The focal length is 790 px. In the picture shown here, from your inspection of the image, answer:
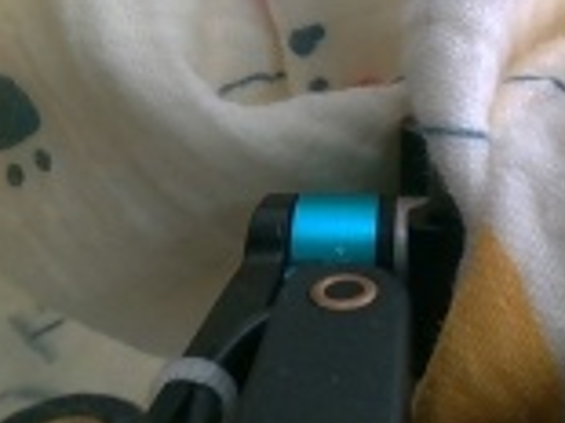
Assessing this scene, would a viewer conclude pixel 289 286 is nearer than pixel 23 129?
Yes

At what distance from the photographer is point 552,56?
0.276ft

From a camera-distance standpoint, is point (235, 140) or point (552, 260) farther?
point (235, 140)

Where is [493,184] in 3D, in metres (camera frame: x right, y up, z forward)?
(0.022, 0.003, 0.081)

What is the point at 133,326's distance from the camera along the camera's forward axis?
0.452 feet

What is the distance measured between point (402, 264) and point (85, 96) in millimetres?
55

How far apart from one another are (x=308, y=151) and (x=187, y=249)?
0.029 metres

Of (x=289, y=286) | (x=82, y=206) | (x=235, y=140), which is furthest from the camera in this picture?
(x=82, y=206)

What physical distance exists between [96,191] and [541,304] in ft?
0.232

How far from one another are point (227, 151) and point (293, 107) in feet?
0.033

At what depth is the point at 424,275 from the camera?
0.086 m

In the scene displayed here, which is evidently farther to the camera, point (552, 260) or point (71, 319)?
point (71, 319)

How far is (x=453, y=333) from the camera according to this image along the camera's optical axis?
7.9cm

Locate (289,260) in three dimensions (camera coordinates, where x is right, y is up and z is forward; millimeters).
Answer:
(1, -5, 87)

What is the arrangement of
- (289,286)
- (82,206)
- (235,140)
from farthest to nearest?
(82,206)
(235,140)
(289,286)

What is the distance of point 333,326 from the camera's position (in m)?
0.071

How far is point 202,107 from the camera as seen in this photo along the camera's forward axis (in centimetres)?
10.5

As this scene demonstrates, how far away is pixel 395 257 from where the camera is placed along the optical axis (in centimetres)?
8.5

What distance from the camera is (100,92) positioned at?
0.113 metres

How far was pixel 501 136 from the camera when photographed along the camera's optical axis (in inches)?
3.24

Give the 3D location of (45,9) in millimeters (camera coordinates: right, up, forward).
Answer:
(-34, 30, 121)
